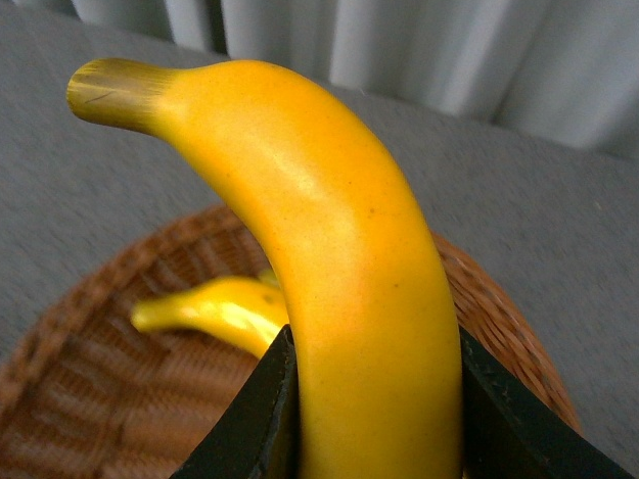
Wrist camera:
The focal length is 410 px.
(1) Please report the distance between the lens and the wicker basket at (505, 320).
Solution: It's roughly 8.3 inches from the lens.
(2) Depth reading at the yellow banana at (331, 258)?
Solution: Approximately 3.0 inches.
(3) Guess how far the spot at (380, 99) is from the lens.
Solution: Depth: 16.8 inches.
